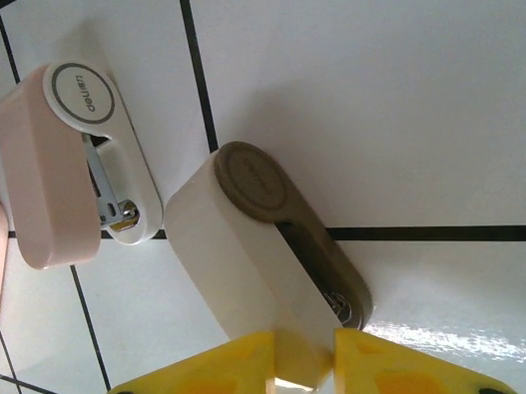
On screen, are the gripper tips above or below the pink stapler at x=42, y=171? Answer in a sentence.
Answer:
The gripper tips appear below the pink stapler at x=42, y=171 in the 2D image.
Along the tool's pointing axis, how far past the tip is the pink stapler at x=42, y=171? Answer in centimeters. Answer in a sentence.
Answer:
In the pointing direction, the distance still to close between the jaws and the pink stapler at x=42, y=171 is 4.0 centimeters.
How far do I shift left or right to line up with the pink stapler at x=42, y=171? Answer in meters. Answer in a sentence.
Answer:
The lateral shift required before the jaws line up with the pink stapler at x=42, y=171 is 0.077 meters to the left.
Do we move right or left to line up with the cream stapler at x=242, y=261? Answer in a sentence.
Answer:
Compared with the jaws, the cream stapler at x=242, y=261 is off to the left.
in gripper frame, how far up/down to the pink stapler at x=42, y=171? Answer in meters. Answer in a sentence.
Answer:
The up/down move of the end effector in its own frame that lines it up with the pink stapler at x=42, y=171 is 0.030 meters up.
